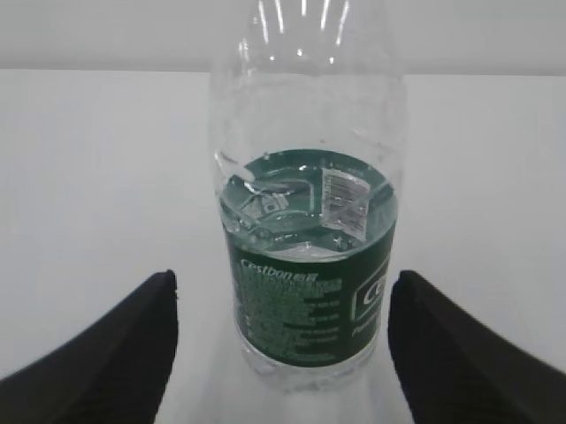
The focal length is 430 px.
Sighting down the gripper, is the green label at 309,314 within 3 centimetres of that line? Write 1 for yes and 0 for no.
1
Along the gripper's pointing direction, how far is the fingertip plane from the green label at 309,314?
about 0.9 centimetres
